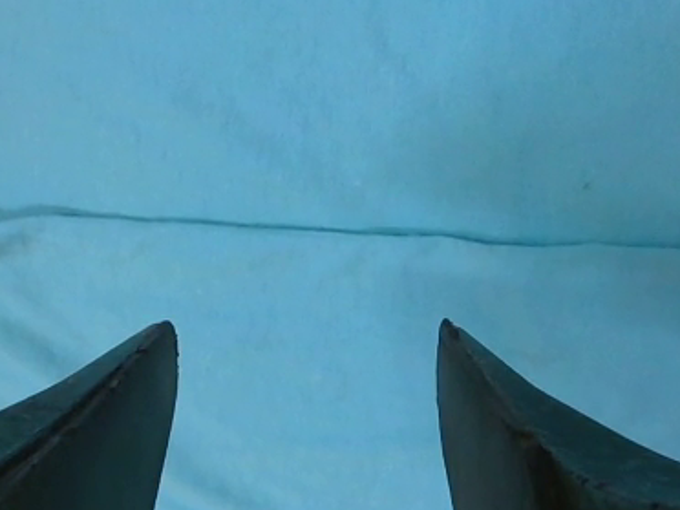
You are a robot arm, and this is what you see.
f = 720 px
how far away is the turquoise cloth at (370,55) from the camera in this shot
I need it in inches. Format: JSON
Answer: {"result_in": 8}
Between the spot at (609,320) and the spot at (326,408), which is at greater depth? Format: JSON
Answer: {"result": "spot at (326,408)"}
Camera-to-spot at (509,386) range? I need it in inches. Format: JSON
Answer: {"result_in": 4}
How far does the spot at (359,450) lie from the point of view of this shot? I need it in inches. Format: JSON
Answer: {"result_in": 9}
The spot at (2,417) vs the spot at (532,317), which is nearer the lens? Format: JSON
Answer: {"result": "spot at (2,417)"}
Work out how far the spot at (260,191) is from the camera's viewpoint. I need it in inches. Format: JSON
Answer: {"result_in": 9}
